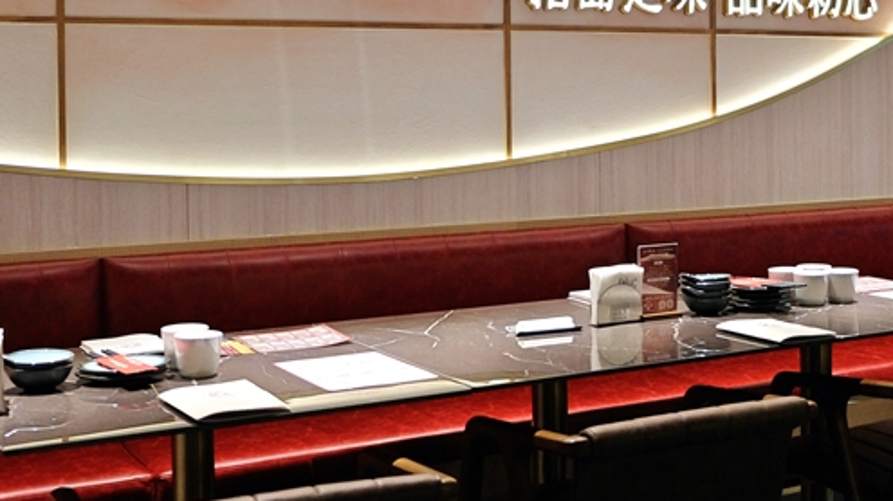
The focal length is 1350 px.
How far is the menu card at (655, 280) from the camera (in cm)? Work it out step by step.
Endpoints: (657, 243), (659, 317)
Real span ≈ 17.2 cm
Span in pixels = √((659 - 657)² + (317 - 243)²) = 74 px
Depth = focal length × real span / span in pixels = 1350 × 17.2 / 74 = 313.8 cm
